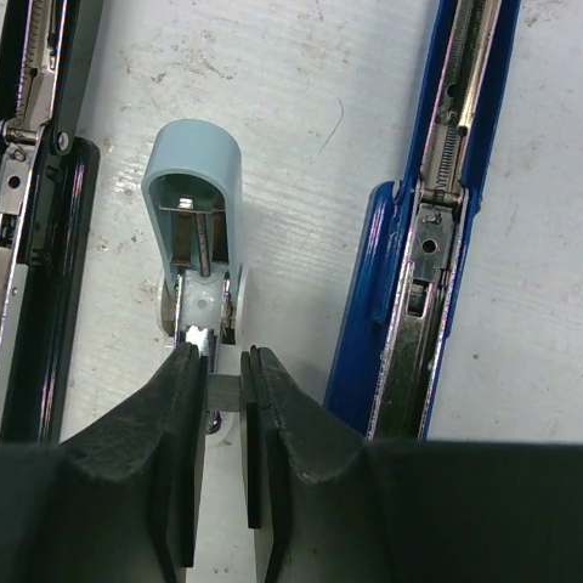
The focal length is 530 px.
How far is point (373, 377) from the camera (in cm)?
16.0
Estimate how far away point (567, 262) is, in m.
0.177
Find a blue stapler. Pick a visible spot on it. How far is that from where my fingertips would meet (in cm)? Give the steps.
Where the fingertips would meet: at (223, 355), depth ≈ 14.9 cm
Blue stapler: at (422, 209), depth ≈ 15.7 cm
Forward = object depth - fingertip depth = 15.7 - 14.9 = 0.8 cm
Right of the fingertips ≈ 5.9 cm
Down from the fingertips ≈ -4.2 cm
Distance = √(forward² + right² + down²) = √(0.8² + 5.9² + (-4.2)²) = 7.3 cm
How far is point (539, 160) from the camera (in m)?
0.177
